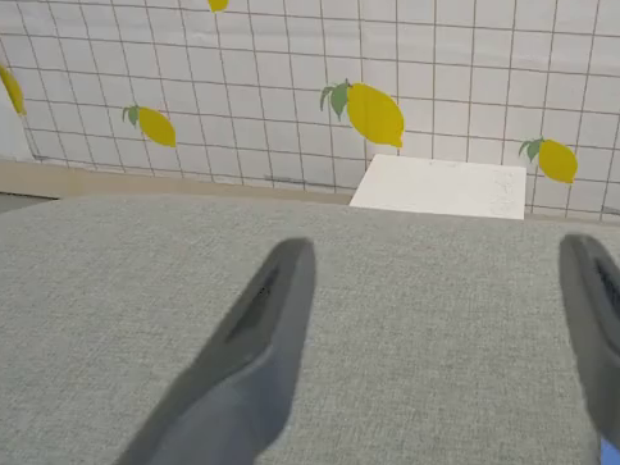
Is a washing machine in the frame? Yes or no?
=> no
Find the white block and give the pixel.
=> (440,186)
